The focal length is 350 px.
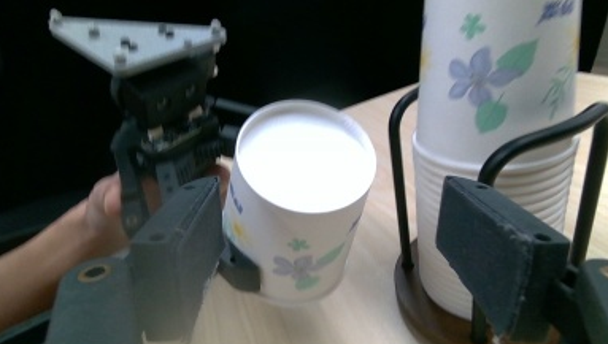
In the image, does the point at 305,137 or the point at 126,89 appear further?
the point at 126,89

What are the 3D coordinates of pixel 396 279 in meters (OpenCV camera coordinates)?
(0.062, 0.073, 0.232)

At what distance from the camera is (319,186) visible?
0.406 feet

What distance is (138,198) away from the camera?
0.172m

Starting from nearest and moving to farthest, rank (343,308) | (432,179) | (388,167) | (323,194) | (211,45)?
(323,194), (432,179), (211,45), (343,308), (388,167)

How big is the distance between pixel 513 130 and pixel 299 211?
0.094m

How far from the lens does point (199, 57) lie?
0.659ft

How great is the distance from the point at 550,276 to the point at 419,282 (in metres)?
0.169

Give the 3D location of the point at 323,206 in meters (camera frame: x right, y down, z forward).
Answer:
(0.006, 0.012, 0.118)

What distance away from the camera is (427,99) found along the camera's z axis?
159 millimetres

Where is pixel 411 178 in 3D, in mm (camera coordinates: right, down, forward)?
(109, 7, 351)

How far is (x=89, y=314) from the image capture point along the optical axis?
5.2 centimetres

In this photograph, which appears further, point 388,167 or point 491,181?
point 388,167

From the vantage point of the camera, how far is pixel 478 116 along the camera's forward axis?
0.463 ft

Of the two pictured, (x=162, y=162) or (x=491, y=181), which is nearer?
(x=491, y=181)

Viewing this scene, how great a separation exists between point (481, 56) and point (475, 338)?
142 millimetres

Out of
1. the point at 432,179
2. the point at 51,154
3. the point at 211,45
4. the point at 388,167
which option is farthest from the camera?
the point at 51,154

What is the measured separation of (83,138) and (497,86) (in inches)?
48.59

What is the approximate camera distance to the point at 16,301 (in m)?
0.261

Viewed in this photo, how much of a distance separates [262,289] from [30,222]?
365 mm

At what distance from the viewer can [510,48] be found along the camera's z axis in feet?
0.419

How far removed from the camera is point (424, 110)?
164 mm
